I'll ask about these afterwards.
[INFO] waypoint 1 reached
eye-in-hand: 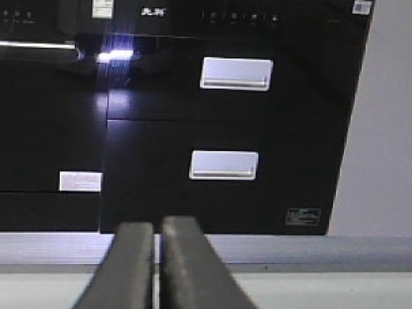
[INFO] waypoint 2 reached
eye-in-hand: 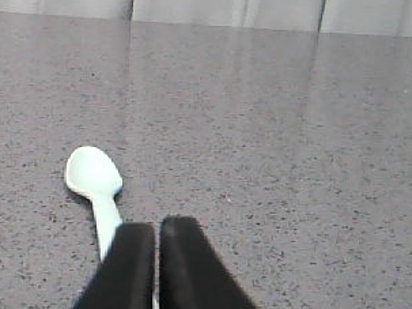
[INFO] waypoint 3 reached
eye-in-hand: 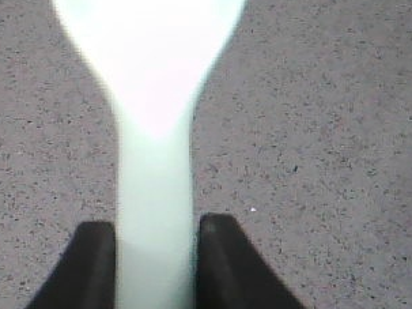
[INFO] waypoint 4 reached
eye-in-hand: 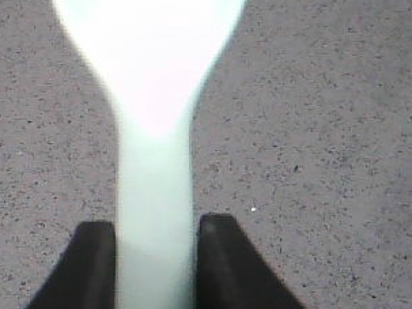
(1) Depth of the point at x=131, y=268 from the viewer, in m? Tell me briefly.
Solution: 0.11 m from the camera.
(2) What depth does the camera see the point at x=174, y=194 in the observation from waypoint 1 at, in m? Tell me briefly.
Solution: Roughly 1.64 m.
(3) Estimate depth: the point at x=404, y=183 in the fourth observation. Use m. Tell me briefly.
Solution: Somewhere near 0.54 m.
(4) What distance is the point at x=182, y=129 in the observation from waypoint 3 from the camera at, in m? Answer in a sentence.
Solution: The depth is 0.12 m.
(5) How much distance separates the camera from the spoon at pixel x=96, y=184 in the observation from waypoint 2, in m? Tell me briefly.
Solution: Depth: 0.38 m.
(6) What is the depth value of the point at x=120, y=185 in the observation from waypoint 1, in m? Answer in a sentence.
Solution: It's roughly 1.60 m from the lens.
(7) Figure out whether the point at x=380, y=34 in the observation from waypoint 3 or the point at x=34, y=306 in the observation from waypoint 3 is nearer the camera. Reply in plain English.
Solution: The point at x=34, y=306 in the observation from waypoint 3, I think.
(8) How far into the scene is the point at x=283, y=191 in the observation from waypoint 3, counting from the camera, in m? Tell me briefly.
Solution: 0.52 m, roughly.
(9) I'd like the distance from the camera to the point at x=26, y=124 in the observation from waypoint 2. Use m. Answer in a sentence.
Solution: It's 0.46 m away.
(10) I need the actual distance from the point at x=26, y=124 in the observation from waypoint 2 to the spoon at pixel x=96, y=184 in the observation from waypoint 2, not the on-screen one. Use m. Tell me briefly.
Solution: About 0.11 m.
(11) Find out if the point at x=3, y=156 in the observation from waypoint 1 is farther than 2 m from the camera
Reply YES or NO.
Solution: NO
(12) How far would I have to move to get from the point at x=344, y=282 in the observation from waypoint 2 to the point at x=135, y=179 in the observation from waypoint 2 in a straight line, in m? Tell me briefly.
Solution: Best guess: 0.14 m.
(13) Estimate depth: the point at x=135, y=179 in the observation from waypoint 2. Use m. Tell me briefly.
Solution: Roughly 0.41 m from the viewpoint.
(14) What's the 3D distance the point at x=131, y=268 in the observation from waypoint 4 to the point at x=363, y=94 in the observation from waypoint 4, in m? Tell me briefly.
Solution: Looks like 0.51 m.
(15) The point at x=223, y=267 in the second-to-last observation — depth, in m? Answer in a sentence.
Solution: It's about 0.10 m away.
